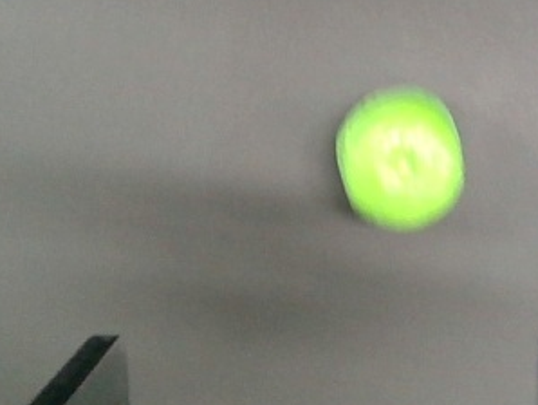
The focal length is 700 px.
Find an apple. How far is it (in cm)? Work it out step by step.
Pixel: (399, 154)
Endpoints: (383, 91), (417, 228)
Size in pixels = √((417 - 383)² + (228 - 91)²) = 141 px
True size ≈ 7.3 cm
Distance from the camera = focal length · true size / size in pixels = 700 · 7.3 / 141 = 36.2 cm
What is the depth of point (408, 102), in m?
0.363
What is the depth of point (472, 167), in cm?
40.7
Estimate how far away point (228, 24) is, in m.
0.405
